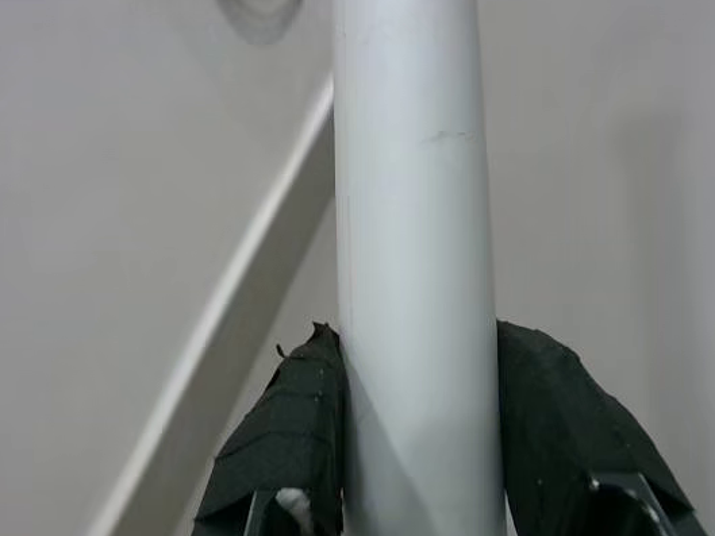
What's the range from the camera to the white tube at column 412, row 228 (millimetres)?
88
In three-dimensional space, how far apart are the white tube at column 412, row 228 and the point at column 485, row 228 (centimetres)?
1.4
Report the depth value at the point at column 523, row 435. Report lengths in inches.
3.0
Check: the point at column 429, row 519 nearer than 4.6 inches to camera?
yes
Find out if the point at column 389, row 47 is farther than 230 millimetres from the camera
no
